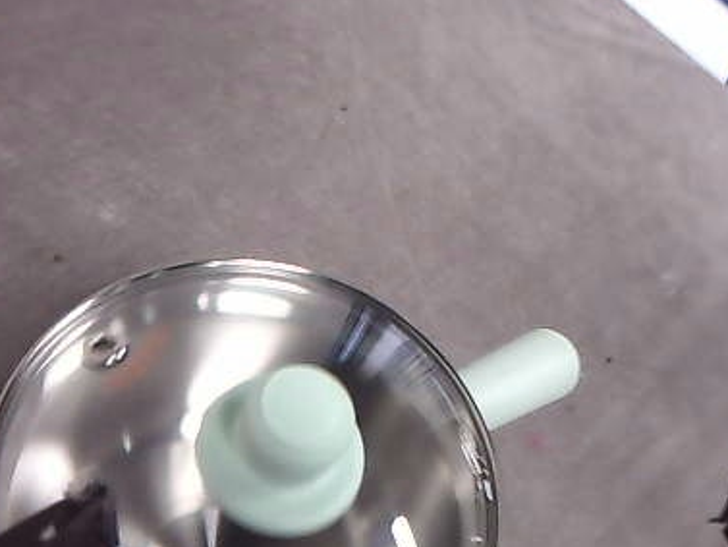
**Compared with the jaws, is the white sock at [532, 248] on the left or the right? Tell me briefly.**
This image doesn't seem to have a white sock in it.

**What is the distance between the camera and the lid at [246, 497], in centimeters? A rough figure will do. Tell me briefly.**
Somewhere near 24 cm.

